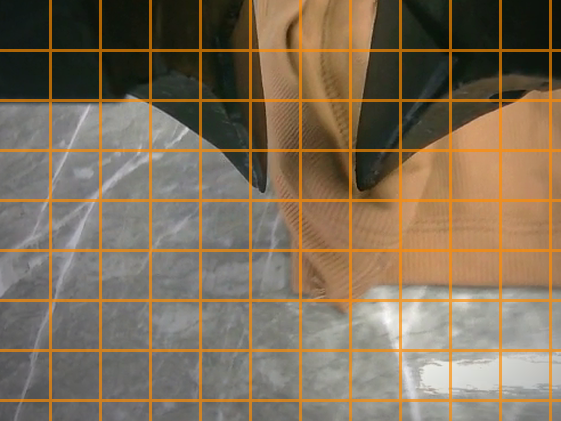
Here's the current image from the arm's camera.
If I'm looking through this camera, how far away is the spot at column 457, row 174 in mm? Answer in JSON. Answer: {"result_mm": 161}
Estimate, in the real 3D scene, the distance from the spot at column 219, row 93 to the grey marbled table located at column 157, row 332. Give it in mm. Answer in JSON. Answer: {"result_mm": 112}
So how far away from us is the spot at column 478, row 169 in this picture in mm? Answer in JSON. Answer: {"result_mm": 160}
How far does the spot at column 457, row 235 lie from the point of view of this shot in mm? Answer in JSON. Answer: {"result_mm": 154}
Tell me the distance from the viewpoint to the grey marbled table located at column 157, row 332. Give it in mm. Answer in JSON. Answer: {"result_mm": 161}
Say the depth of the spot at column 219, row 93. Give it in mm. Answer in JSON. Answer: {"result_mm": 75}
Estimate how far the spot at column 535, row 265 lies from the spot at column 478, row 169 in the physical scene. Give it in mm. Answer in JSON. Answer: {"result_mm": 39}
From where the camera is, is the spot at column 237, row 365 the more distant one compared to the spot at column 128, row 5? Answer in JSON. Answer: {"result": true}
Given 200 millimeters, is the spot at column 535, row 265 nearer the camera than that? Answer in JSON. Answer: {"result": true}
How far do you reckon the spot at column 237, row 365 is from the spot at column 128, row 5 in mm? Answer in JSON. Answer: {"result_mm": 135}
